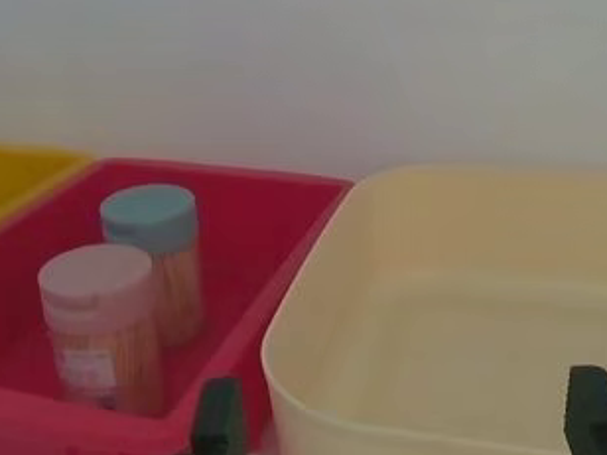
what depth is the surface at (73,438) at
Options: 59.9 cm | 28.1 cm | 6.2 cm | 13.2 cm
28.1 cm
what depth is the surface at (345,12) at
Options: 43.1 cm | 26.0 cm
43.1 cm
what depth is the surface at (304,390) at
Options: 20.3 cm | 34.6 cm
34.6 cm
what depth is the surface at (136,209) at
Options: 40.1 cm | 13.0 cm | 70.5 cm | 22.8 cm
40.1 cm
